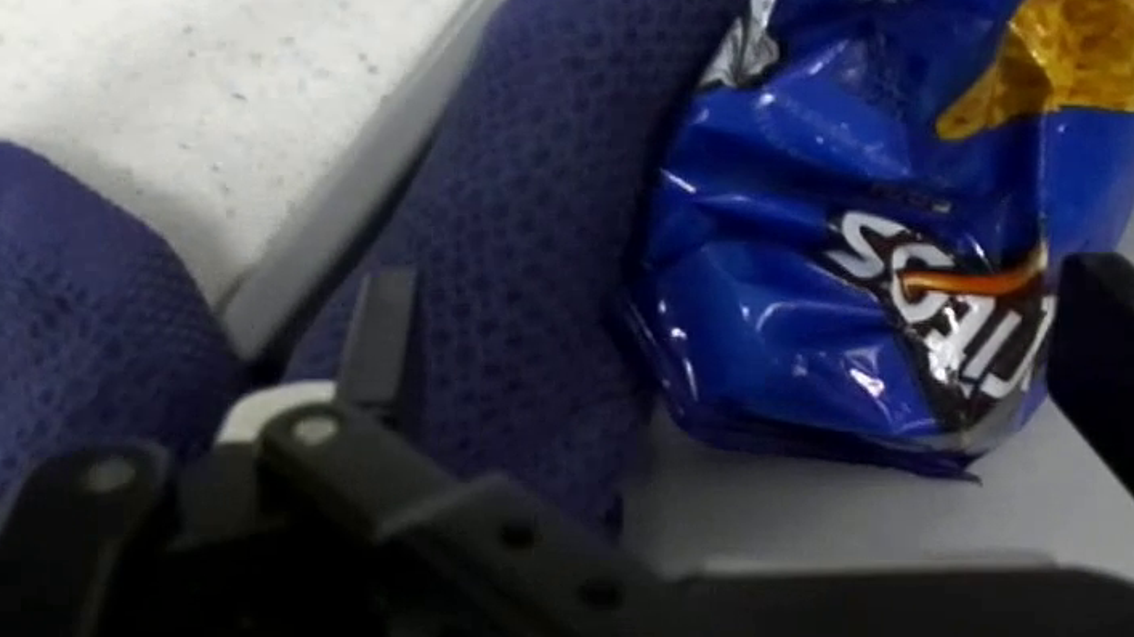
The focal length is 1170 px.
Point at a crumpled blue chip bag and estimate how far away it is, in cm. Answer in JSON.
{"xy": [894, 174], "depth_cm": 20.2}
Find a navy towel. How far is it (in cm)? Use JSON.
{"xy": [525, 206], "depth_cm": 20.6}
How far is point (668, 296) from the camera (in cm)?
21.5
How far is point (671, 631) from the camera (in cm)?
7.9
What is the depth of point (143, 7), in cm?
24.5
